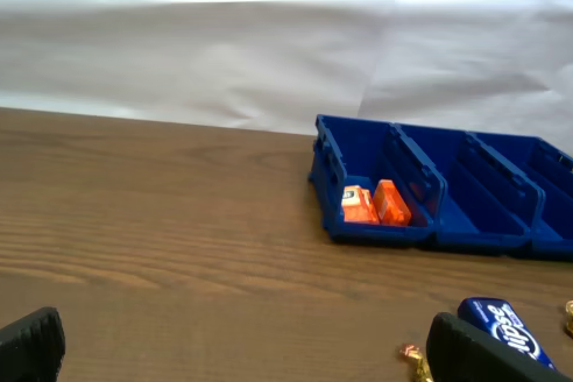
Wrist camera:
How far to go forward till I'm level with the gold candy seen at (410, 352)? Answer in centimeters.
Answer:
approximately 13.8 cm
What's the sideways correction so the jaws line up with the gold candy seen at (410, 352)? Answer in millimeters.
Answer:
122 mm right
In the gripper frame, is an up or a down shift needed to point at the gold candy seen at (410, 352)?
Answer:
down
